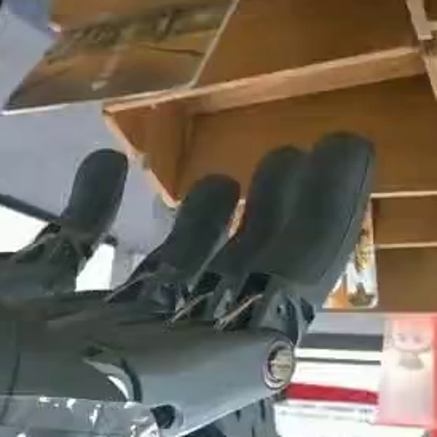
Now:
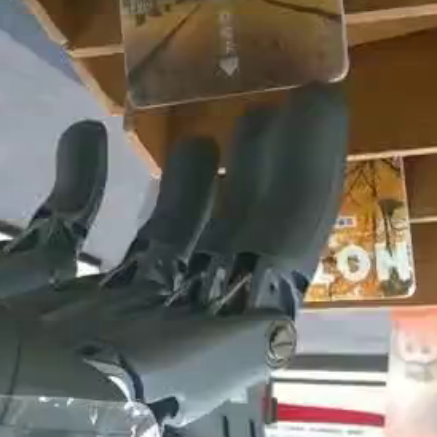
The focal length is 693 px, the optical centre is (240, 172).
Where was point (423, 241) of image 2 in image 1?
[384, 263]
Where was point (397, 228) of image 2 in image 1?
[364, 252]
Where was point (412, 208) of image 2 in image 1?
[376, 236]
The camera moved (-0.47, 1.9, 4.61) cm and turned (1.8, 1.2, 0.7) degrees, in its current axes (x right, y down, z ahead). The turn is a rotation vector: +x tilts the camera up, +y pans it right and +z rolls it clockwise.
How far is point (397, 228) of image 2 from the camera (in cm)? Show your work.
Same point in image 1: (364, 252)
Lens distortion: small
Without the rotation = (364, 252) rotated by (-1.8, -1.2, -0.7) degrees = (351, 272)
Disparity in x = 351 − 397 = -46 px
Pixels from centre = 351 − 240 = 111 px
Depth = (focal length × move right − pixels from centre × move ahead) / disparity = (693 × (-0.47) − 111 × 4.61) / (-46) = (-325.71 − 511.71) / (-46) = -837.42 / (-46) = 18.2 cm
